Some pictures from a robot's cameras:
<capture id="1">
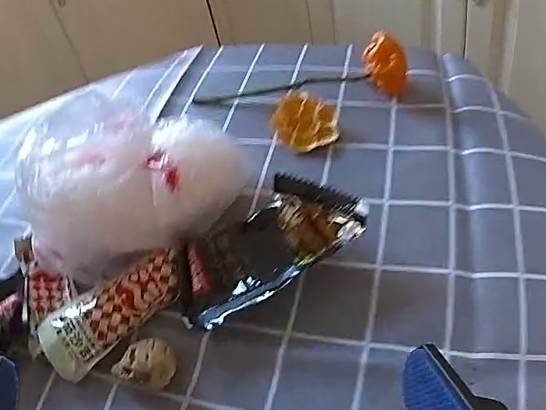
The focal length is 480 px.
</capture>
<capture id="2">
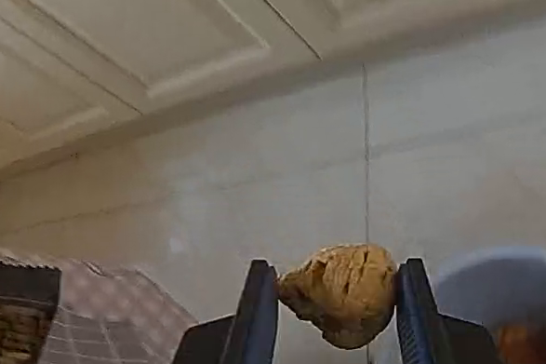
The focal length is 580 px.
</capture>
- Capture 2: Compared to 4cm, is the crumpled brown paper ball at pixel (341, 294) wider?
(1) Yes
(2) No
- 2
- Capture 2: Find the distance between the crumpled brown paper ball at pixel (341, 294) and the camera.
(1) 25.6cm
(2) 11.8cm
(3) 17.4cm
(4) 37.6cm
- 2
